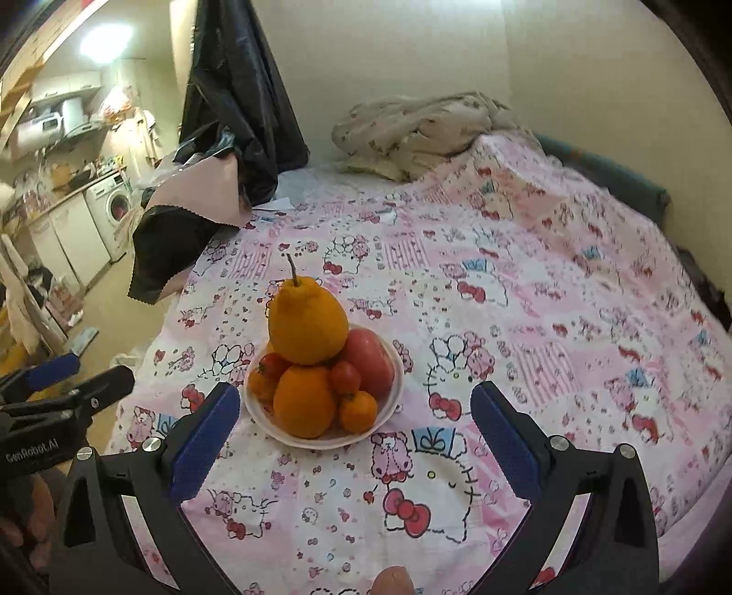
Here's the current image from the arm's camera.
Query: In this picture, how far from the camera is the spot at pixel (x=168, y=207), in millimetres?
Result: 458
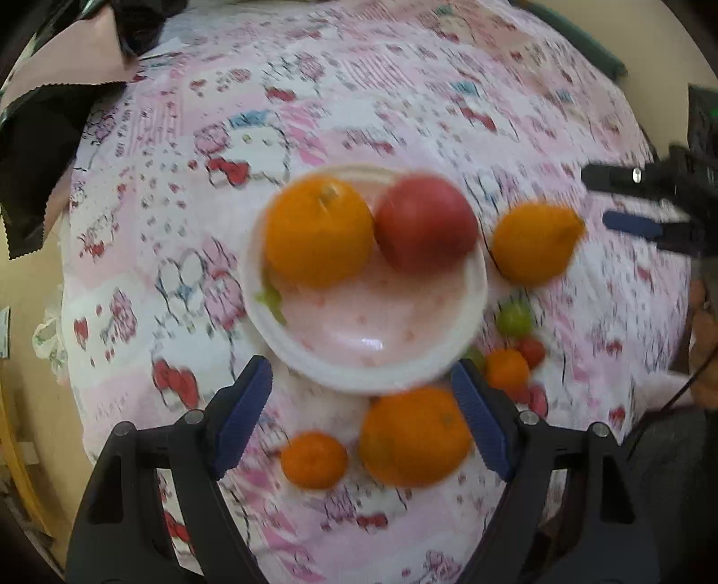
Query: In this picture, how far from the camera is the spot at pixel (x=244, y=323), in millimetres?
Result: 197
